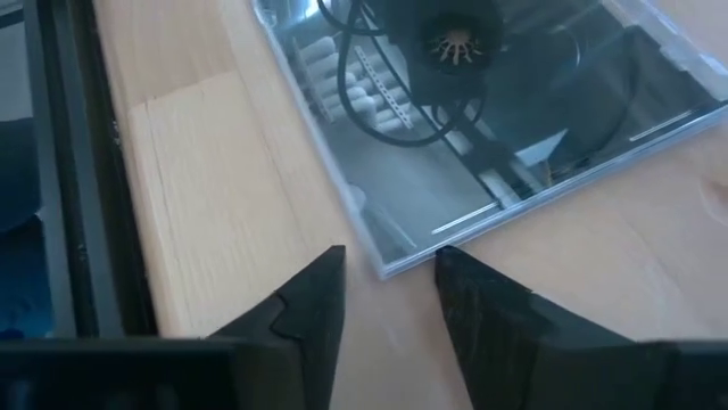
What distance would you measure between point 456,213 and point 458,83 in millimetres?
46

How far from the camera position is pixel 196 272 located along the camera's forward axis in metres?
0.110

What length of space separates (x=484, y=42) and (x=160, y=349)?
13.2 cm

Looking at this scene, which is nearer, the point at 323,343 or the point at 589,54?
the point at 323,343

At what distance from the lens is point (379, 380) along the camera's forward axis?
0.097 m

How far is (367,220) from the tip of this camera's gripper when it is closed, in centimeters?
1.7

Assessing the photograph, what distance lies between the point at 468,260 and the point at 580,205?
0.044 metres

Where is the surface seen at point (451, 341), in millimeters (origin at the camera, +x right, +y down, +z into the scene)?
(23, 36, 99)

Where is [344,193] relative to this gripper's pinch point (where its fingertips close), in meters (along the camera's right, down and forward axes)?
(-0.017, -0.022, 0.006)

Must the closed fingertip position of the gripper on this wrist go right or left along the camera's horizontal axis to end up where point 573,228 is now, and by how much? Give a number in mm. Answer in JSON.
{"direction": "right", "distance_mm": 50}

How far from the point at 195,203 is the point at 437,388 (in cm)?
9.0

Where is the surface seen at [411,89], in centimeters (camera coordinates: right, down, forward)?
(1.5, -3.9, 12.5)

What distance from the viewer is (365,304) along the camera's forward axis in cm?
10.4

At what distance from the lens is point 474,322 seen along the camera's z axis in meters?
0.084

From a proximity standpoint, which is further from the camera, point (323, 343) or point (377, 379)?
point (377, 379)

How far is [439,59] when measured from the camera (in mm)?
127

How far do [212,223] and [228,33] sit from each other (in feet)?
0.250

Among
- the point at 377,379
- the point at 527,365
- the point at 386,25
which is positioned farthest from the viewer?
the point at 386,25

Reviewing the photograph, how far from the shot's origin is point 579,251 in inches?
4.15

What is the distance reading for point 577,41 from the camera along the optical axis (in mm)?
127

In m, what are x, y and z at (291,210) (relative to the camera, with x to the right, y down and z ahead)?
(-0.023, 0.001, 0.114)

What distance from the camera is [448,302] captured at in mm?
98

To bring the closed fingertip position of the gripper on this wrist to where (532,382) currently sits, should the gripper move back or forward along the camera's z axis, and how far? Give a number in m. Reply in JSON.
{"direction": "back", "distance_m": 0.048}

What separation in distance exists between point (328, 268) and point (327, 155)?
1.80 inches

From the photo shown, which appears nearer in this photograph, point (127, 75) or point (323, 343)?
point (323, 343)

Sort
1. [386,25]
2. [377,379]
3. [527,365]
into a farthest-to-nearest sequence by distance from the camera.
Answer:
[386,25] > [377,379] > [527,365]

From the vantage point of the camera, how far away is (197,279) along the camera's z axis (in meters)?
0.109
